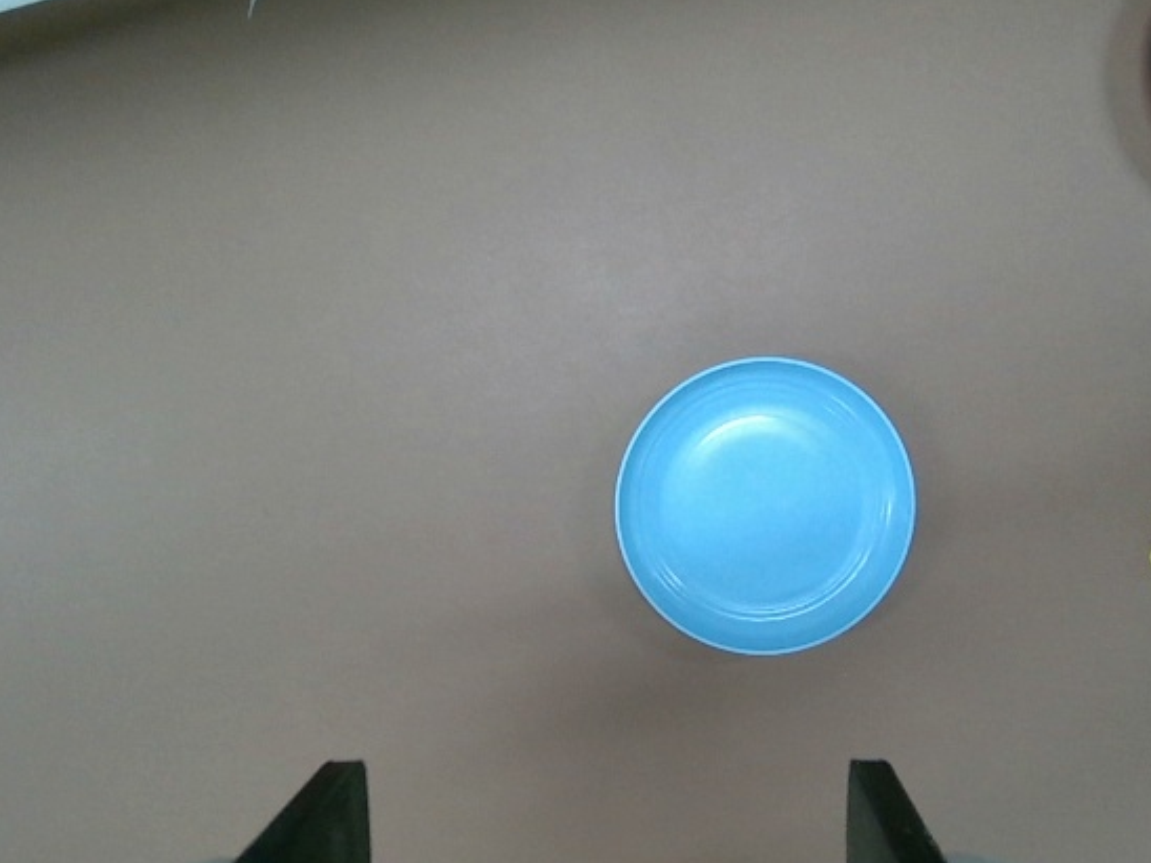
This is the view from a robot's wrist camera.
Fingers open to 40 centimeters. Is the blue plate at column 765, row 502 narrow enough for them? Write 1 for yes and 0 for no. -> 1
Should the blue plate at column 765, row 502 go left or right if it is to be horizontally centred in this photo? -> left
